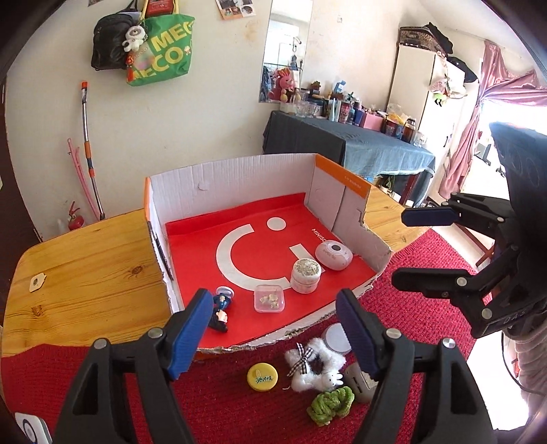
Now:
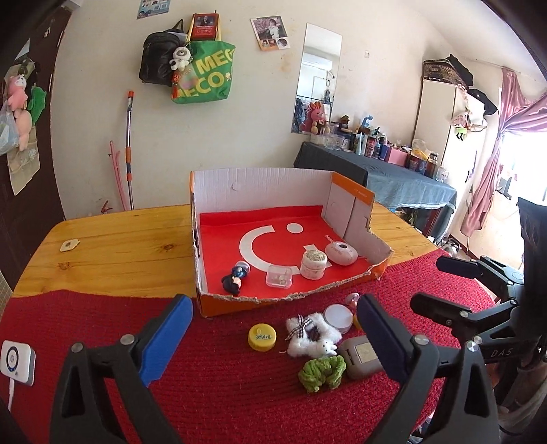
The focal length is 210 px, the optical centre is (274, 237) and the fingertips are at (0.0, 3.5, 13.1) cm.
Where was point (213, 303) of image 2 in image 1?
[202, 354]
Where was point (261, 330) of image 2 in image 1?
[260, 371]
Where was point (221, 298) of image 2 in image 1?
[210, 352]
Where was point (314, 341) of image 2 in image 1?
[319, 374]
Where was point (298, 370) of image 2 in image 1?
[306, 406]
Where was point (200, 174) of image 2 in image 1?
[158, 179]
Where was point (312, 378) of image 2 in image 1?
[323, 417]
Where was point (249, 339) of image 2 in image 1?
[249, 383]
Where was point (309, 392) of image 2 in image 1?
[320, 426]
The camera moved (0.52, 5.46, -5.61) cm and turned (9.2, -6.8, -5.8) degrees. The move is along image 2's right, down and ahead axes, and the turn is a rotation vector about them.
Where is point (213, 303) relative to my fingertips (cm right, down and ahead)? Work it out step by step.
In image 1: (202, 354)
Lens distortion: too large to triangulate
Estimated depth ≈ 20.3 cm
Right of the camera ≈ -6.3 cm
Down from the camera ≈ 6.8 cm
From the fingertips = (right, down, depth) - fingertips = (-6.3, 6.8, 20.3) - (0.0, 3.5, 13.1) = (-6.3, 3.3, 7.2) cm
If I closed now, would that point be between the fingertips? no
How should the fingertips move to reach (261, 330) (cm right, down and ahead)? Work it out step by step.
In image 1: (260, 371)
Lens distortion: too large to triangulate
Estimated depth ≈ 20.5 cm
Right of the camera ≈ -1.4 cm
Down from the camera ≈ 9.8 cm
From the fingertips = (right, down, depth) - fingertips = (-1.4, 9.8, 20.5) - (0.0, 3.5, 13.1) = (-1.4, 6.3, 7.4) cm
If I closed now, would that point be between the fingertips? no
